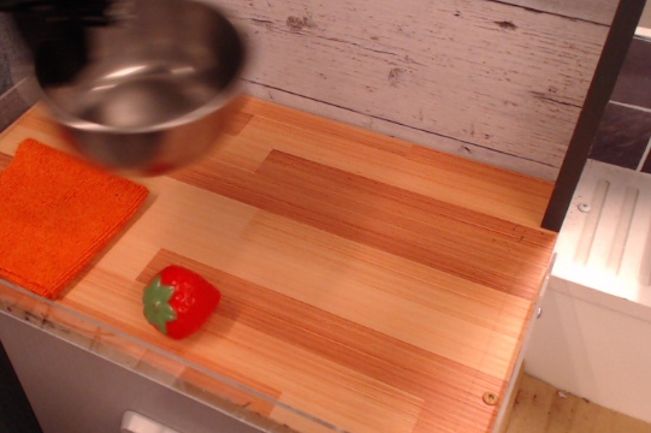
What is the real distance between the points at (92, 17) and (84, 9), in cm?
0.5
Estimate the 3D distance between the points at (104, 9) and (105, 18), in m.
0.005
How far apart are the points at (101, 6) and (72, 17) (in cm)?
2.1
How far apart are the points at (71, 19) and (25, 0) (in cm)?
3.0
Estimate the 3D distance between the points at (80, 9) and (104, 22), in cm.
1.5
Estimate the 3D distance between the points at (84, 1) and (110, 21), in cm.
2.0
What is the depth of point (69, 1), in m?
0.376
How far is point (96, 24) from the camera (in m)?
0.372
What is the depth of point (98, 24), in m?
0.371
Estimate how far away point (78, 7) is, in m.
0.370
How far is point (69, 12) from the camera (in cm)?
37.6
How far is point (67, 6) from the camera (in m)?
0.373
